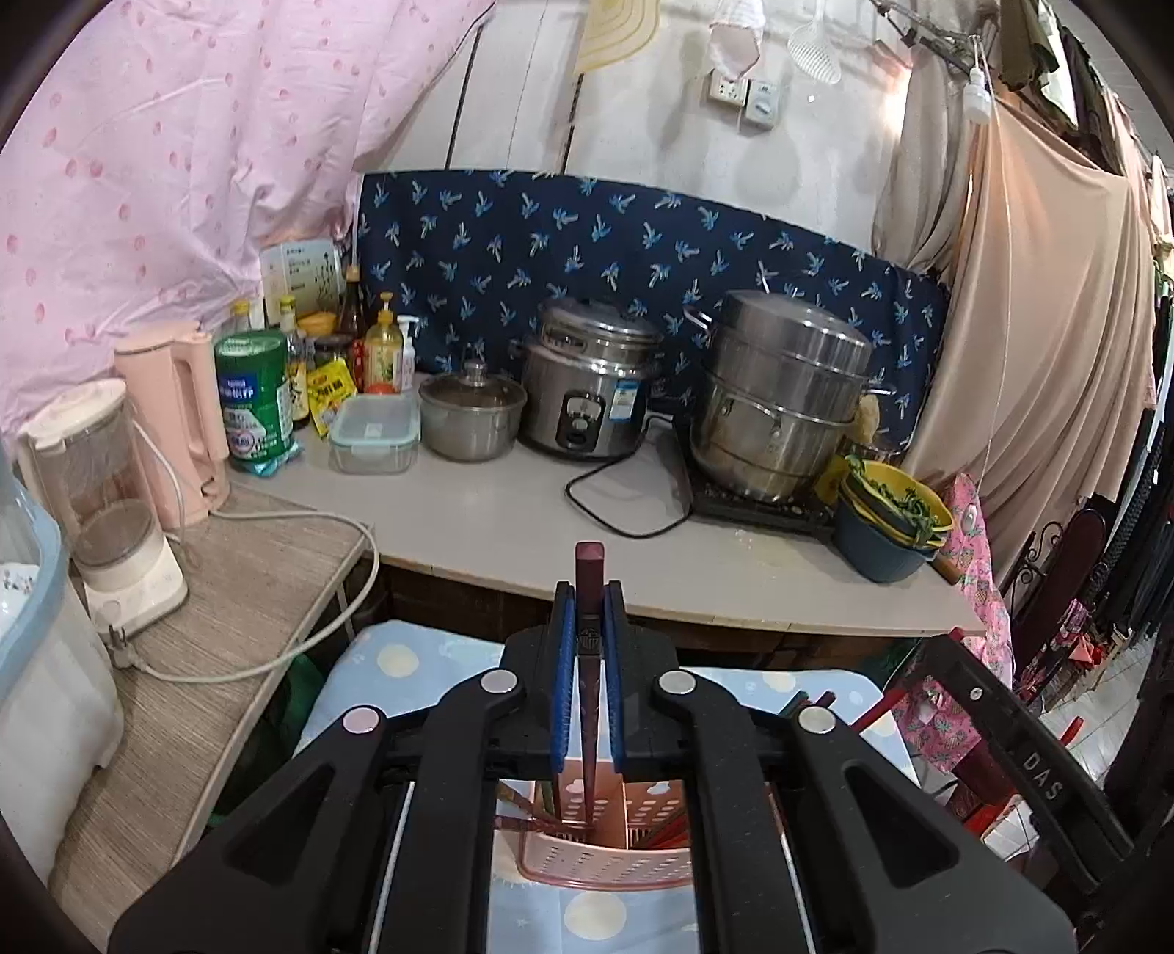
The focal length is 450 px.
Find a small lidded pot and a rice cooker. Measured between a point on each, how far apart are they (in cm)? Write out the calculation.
Small lidded pot: pixel (469, 411), depth ~ 69.1 cm
Rice cooker: pixel (587, 389), depth ~ 72.5 cm
Difference across the image ~ 18.9 cm
Depth difference = 72.5 - 69.1 = 3.4 cm
Total distance = sqrt(difference across the image**2 + depth difference**2) = sqrt(18.9**2 + 3.4**2) = 19.2 cm
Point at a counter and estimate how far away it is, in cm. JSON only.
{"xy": [513, 521], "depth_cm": 63.0}
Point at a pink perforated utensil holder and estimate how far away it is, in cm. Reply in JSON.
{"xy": [609, 858], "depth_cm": 20.2}
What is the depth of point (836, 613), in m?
0.57
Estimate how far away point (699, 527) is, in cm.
70.5
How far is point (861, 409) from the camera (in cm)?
75.1
